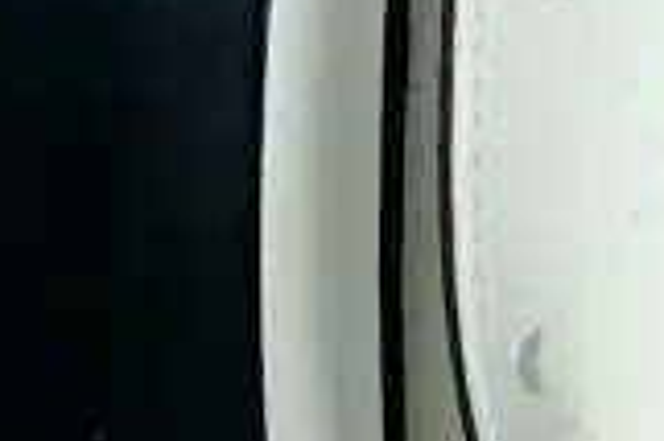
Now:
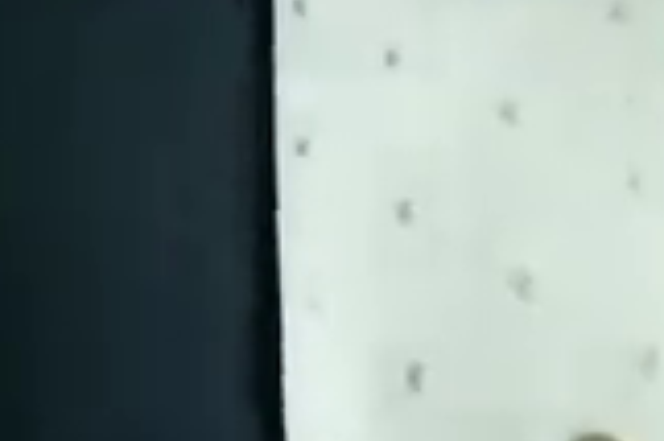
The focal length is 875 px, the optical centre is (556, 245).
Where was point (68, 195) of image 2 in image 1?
[241, 17]
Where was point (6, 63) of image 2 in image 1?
out of view
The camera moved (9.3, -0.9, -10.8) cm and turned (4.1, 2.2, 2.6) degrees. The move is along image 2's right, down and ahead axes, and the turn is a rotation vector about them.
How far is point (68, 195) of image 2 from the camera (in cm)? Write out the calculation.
Match in image 1: (241, 17)
Lens distortion: too large to triangulate
Estimated depth ≈ 23.7 cm
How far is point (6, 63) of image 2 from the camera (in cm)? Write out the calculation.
Match in image 1: out of view, so can't triangulate
Estimated depth ≈ 22.7 cm
